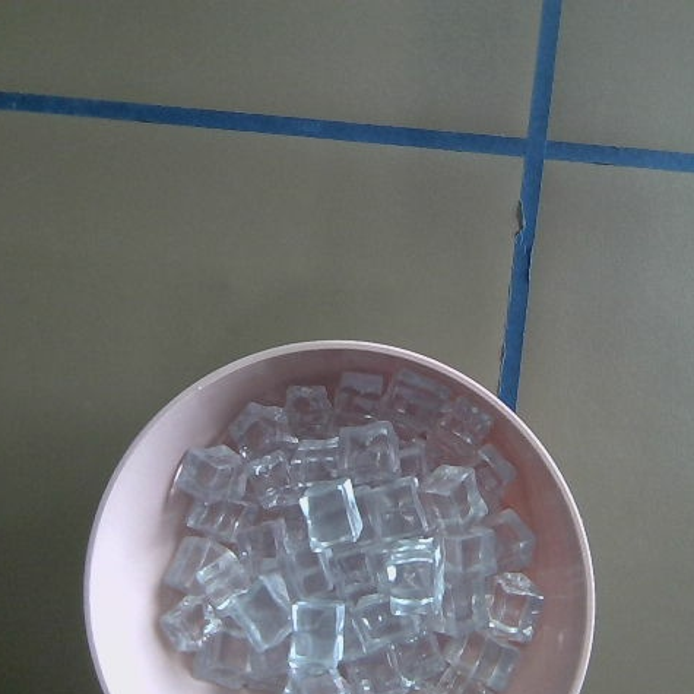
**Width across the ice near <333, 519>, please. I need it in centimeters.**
2.2cm

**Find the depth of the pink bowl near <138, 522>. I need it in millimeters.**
298mm

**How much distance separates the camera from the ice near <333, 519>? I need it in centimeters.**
29.0cm

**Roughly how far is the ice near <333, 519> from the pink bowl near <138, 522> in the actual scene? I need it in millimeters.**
87mm

